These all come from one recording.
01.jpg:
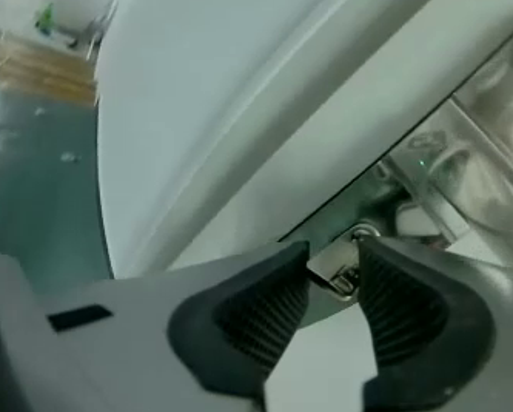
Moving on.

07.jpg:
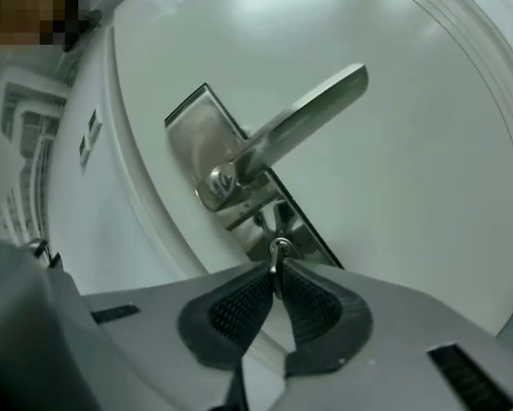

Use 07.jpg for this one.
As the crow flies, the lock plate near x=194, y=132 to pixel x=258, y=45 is 122 mm.
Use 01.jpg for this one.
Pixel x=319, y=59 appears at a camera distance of 191 mm.
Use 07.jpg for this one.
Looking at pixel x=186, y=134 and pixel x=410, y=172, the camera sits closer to pixel x=410, y=172.
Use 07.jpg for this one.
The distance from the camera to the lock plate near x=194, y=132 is 144 mm.
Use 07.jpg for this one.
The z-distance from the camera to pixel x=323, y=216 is 131 mm.
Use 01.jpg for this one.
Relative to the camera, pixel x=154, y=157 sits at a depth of 485 mm.
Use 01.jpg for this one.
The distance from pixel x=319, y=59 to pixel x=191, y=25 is 287 mm.
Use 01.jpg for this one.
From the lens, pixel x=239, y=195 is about 241 mm away.
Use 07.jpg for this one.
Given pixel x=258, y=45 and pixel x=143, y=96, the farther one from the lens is pixel x=143, y=96.
